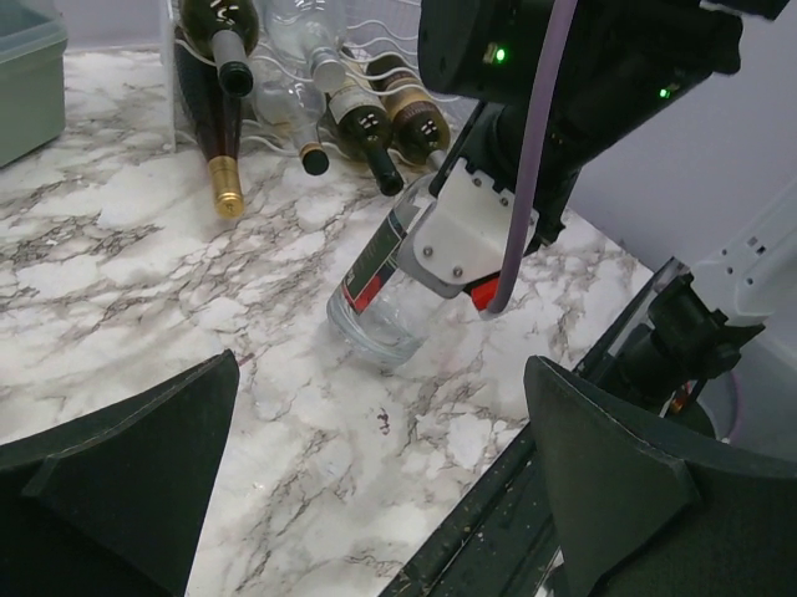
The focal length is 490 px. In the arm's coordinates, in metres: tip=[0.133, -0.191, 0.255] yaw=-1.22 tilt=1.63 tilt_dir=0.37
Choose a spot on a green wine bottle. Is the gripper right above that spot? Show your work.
Green wine bottle: at (222, 27)
Where the gripper would land: (272, 575)
Offset right in the picture ~ -0.145 m
Offset up in the picture ~ 0.407 m
Picture right, in the arm's axes = (cos(yaw), sin(yaw)) = (cos(-1.22), sin(-1.22)) = (0.344, -0.939)
Picture up, in the arm's axes = (-sin(yaw), cos(yaw)) = (0.939, 0.344)
Move = offset right * picture right + offset up * picture up = -0.145 * (0.344, -0.939) + 0.407 * (0.939, 0.344) = (0.332, 0.276) m
New position = tip + move = (0.133, -0.191) + (0.332, 0.276) = (0.465, 0.085) m
Length of the move = sqrt(0.332**2 + 0.276**2) = 0.432 m
Lined up (within 0.02 m)? 0.432 >= 0.02, so no
